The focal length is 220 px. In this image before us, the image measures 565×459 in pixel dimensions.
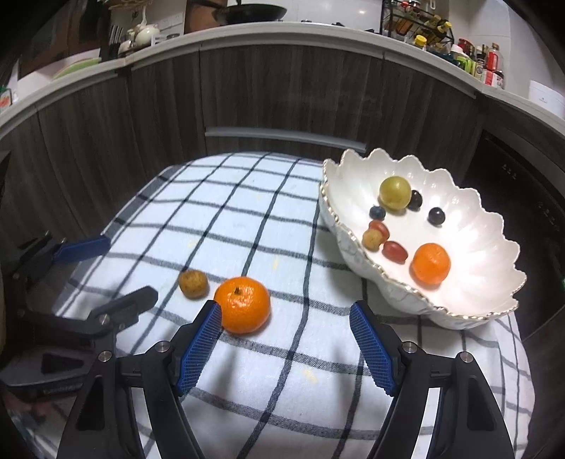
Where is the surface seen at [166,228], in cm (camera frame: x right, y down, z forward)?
(-14.8, -1.8, 24.1)

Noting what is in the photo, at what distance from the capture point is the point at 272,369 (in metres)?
0.147

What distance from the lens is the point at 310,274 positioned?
214mm

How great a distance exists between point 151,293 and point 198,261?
0.087 metres

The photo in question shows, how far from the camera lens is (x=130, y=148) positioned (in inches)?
28.59

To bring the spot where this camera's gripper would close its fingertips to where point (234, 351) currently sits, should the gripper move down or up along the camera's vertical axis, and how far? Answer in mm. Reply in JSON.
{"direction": "down", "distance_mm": 49}

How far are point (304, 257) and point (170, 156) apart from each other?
86.7 centimetres

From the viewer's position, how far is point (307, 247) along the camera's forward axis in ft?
0.782

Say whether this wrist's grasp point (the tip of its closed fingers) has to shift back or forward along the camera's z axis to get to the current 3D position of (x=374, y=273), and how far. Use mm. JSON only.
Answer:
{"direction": "forward", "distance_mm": 22}

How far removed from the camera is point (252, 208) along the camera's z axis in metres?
0.279

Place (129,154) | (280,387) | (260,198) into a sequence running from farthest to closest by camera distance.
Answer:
(129,154) → (260,198) → (280,387)

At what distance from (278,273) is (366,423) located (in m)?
0.160

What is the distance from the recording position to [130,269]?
7.66 inches

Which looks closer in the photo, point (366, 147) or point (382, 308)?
point (382, 308)

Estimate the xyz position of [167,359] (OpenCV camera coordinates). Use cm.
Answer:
(-4.6, 4.6, 6.7)

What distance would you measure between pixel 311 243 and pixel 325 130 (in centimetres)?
55.8

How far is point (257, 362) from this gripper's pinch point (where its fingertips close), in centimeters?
6.4

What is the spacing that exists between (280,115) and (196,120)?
0.321 metres

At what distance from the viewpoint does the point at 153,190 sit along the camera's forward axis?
29.3cm

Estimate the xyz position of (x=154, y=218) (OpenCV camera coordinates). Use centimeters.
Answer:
(-17.6, -3.4, 25.2)

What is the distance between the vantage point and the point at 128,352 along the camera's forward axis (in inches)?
5.33

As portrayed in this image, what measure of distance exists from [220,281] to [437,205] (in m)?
0.329

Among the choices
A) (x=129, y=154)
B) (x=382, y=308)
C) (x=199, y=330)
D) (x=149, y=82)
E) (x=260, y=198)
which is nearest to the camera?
(x=199, y=330)

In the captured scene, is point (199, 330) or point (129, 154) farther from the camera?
point (129, 154)

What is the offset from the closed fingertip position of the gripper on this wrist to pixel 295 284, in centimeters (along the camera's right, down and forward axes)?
(0.8, 0.3, 7.5)

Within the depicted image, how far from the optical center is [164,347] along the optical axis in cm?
7.2

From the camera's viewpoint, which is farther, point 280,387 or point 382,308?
point 382,308
